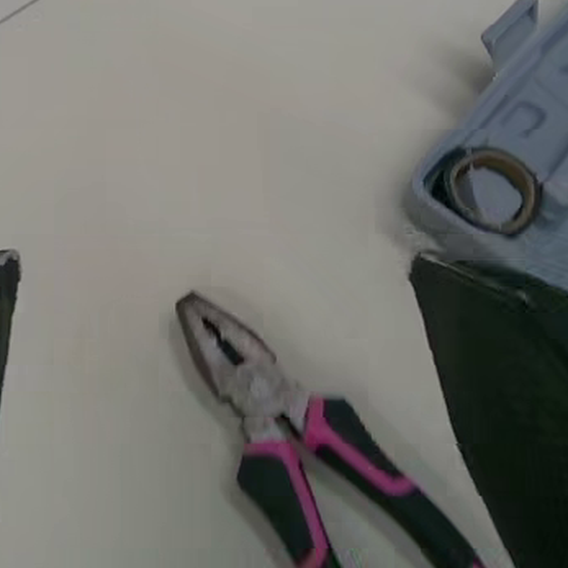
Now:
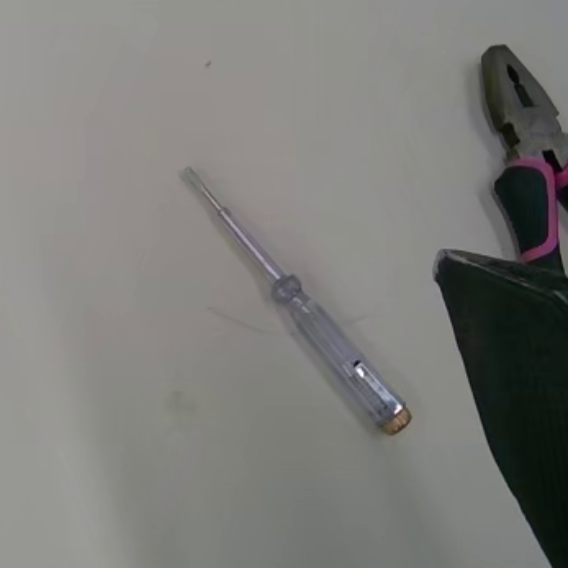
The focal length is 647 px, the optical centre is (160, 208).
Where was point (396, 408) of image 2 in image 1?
out of view
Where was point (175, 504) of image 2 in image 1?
out of view
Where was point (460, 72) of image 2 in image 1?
[166, 324]
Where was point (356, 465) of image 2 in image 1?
out of view
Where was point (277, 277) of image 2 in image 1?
out of view
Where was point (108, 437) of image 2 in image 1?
out of view
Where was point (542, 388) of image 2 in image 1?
on the gripper
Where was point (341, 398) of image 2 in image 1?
out of view
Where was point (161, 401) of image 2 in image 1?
out of view
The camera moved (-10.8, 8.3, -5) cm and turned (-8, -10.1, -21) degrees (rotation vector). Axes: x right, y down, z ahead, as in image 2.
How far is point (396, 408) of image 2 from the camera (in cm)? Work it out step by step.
In image 1: out of view, so can't triangulate
Estimated depth: about 23.7 cm
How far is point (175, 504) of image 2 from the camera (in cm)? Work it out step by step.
In image 1: out of view, so can't triangulate
Estimated depth: about 23.6 cm
